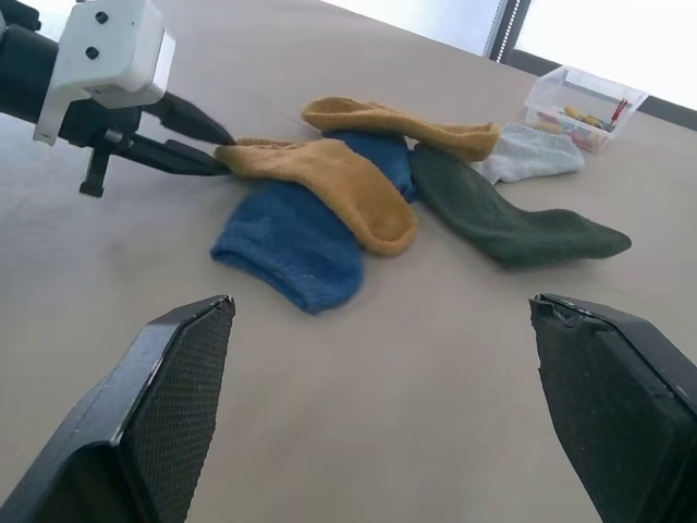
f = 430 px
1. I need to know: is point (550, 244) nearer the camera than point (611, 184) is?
Yep
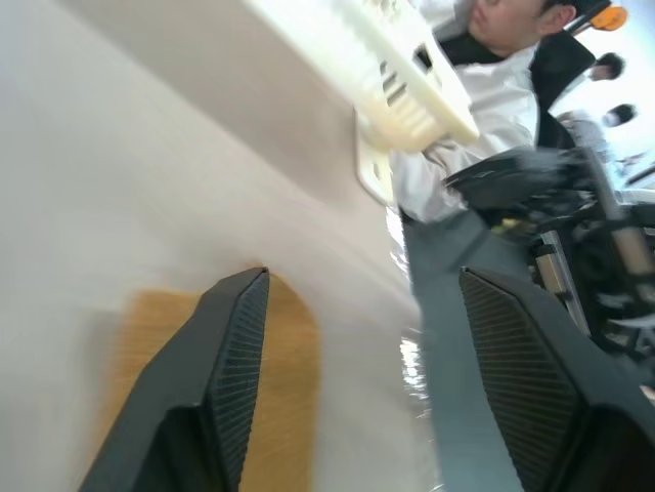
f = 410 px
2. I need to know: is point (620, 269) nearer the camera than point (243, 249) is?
Yep
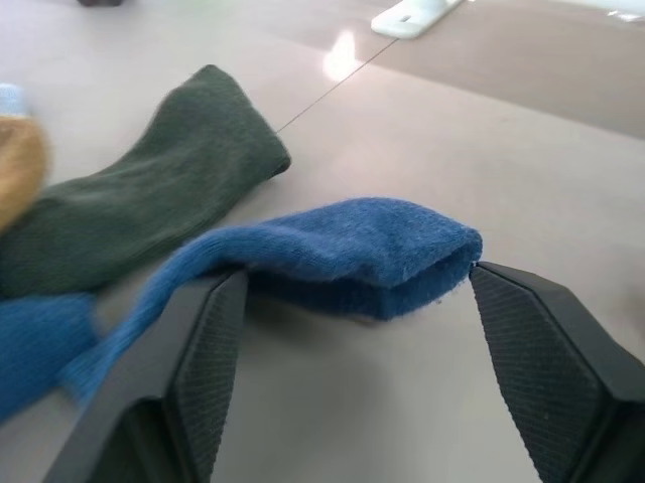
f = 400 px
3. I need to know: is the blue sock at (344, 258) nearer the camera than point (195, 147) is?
Yep
